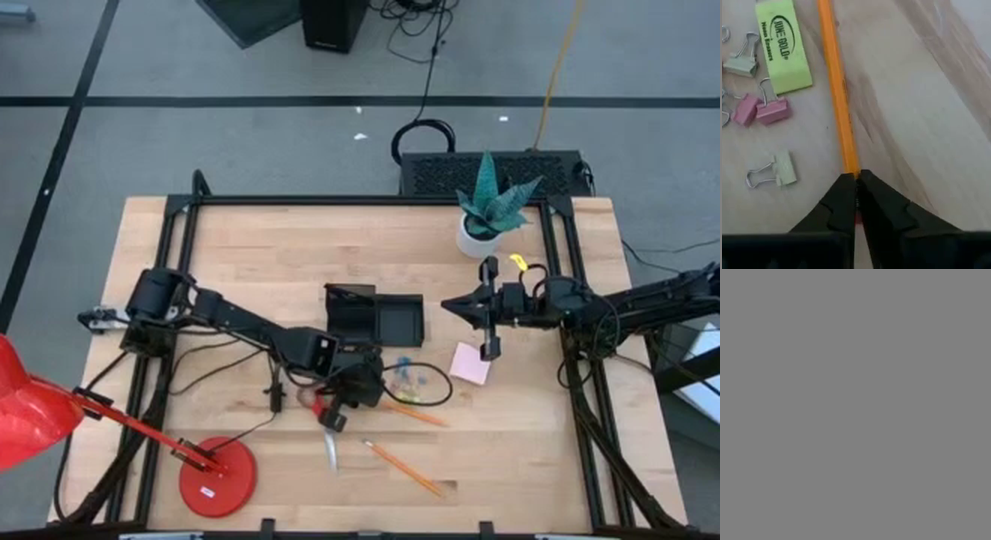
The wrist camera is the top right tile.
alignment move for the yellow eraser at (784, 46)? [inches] 1.0 left and 2.2 up
